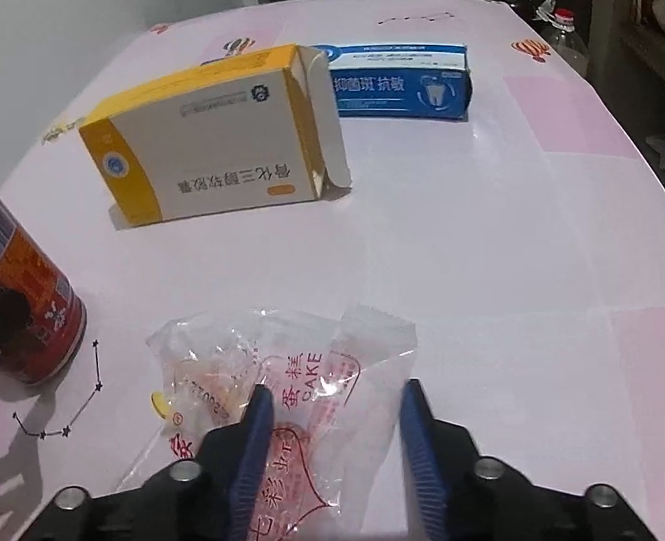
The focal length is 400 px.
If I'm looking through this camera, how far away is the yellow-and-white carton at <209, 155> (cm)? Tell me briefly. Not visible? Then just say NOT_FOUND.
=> Approximately 17.9 cm.
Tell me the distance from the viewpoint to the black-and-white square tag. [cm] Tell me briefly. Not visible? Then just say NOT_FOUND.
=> NOT_FOUND
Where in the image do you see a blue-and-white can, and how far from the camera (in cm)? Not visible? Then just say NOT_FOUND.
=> NOT_FOUND
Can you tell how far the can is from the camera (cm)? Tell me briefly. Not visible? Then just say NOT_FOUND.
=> 13.0 cm.
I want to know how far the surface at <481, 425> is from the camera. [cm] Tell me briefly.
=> Looks like 11.8 cm.
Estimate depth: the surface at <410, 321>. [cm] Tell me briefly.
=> Approximately 14.7 cm.
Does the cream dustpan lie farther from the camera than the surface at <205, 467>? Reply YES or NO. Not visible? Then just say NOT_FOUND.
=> NOT_FOUND
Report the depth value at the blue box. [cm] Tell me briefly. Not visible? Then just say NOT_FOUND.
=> I'd estimate 22.0 cm.
